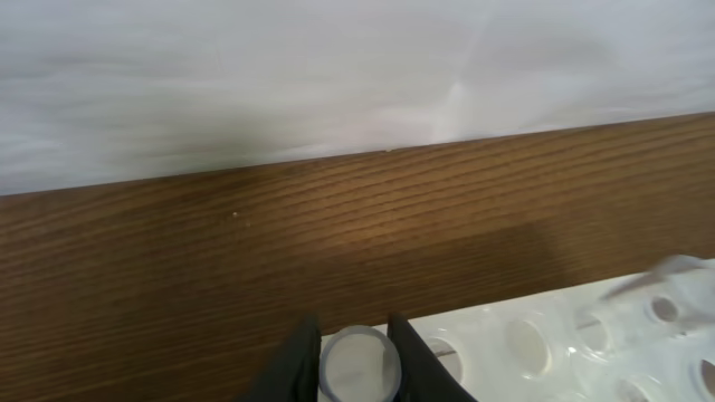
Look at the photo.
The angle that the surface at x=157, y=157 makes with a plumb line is 3 deg.
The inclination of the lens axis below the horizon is 57 deg.
